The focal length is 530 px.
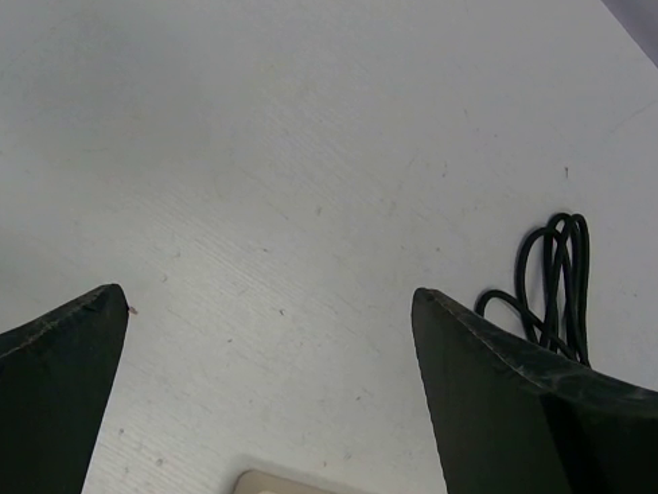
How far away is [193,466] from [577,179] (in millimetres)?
427

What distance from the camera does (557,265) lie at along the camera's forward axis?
495 millimetres

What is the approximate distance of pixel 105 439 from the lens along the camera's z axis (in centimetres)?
33.7

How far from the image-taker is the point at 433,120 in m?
0.451

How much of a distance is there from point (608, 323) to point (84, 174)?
0.495 metres

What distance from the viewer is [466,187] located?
46.4 cm

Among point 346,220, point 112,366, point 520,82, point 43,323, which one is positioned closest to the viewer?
point 43,323

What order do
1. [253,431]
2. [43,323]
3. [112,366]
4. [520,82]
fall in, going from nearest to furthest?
[43,323], [112,366], [253,431], [520,82]

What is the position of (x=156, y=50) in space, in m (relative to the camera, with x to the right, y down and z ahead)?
(-0.119, -0.135, 0.353)

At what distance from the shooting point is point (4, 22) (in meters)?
0.312

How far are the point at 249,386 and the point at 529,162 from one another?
0.320 metres

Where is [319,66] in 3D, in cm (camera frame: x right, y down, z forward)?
(-0.8, -13.9, 40.6)

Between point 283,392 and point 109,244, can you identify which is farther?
point 283,392

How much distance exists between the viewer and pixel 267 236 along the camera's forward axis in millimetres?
387

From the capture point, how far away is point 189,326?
0.362m

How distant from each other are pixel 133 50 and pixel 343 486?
1.168ft

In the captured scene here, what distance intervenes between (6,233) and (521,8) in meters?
0.467

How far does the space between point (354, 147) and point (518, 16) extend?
21.4 centimetres

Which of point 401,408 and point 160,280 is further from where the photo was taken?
point 401,408

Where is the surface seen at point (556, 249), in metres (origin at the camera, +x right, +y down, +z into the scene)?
(0.207, 0.002, 0.498)

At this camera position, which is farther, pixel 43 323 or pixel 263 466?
pixel 263 466

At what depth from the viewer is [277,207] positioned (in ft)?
1.282

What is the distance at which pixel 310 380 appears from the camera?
1.316 feet
